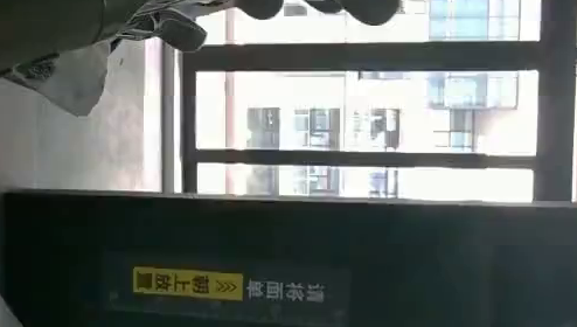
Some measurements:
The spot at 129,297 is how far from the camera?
Maybe 43.0 cm.
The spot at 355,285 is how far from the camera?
Maybe 40.8 cm.
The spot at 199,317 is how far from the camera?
Maybe 42.5 cm.
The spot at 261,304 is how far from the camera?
Maybe 41.8 cm.
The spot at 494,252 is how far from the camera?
Maybe 39.5 cm.
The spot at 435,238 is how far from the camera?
Maybe 39.9 cm.
